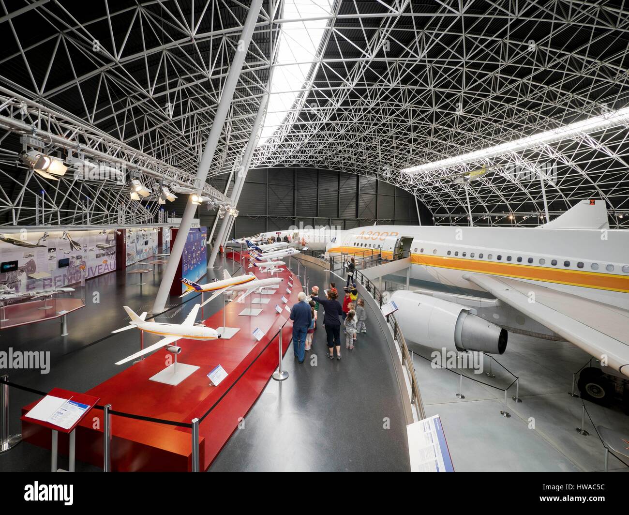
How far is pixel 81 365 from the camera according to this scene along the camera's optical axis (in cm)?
654

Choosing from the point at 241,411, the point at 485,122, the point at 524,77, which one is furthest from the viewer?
the point at 485,122

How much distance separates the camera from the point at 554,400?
28.5 feet

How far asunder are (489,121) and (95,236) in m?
34.7

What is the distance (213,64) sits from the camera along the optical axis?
1465 centimetres

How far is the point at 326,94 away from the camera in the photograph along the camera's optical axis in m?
24.6

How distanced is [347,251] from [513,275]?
1063 cm

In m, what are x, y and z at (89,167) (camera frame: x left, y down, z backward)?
(6.00, -2.40, -7.02)

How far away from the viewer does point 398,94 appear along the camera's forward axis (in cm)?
2295

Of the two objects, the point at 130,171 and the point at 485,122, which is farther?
the point at 485,122

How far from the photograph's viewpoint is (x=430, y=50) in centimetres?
1814

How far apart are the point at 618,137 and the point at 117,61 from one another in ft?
126

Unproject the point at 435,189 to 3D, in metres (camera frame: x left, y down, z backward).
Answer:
(-21.90, -12.29, -47.47)

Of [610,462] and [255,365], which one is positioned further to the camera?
[610,462]

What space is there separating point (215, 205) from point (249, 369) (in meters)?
17.8

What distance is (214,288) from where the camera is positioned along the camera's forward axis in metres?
8.17

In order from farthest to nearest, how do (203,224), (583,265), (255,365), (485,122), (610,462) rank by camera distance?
(203,224), (485,122), (583,265), (610,462), (255,365)

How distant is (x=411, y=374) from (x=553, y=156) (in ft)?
116

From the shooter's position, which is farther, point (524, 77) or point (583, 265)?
point (524, 77)

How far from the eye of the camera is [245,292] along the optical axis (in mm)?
9031

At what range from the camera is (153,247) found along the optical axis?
92.8 feet

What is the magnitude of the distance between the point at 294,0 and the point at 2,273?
18617mm

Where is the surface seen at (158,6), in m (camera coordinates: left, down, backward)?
(6.60, -10.64, -11.12)
